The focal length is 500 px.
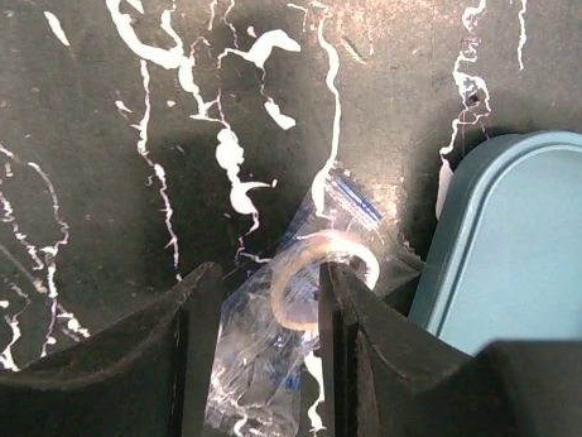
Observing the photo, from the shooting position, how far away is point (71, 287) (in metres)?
0.169

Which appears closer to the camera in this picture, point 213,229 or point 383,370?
point 383,370

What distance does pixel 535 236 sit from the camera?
17.1 cm

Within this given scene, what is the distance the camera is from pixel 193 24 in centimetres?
14.5

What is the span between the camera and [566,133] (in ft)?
0.439

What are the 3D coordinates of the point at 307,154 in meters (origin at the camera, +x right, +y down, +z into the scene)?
(0.005, -0.020, 0.159)

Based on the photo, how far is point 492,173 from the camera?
0.136 m

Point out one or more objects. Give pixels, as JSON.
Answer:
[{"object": "clear bag", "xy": [283, 344]}]

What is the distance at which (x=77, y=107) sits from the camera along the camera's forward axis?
150 millimetres

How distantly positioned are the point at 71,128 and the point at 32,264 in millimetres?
49

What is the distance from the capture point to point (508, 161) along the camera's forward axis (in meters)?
0.135

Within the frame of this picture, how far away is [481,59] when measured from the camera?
0.153 metres

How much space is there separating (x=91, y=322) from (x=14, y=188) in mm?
52

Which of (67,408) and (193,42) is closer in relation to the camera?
(67,408)

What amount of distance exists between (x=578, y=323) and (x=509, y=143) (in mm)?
89

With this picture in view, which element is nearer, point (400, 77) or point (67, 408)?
point (67, 408)

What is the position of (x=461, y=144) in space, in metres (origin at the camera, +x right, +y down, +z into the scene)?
(0.056, -0.024, 0.162)

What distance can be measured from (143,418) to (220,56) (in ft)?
0.358
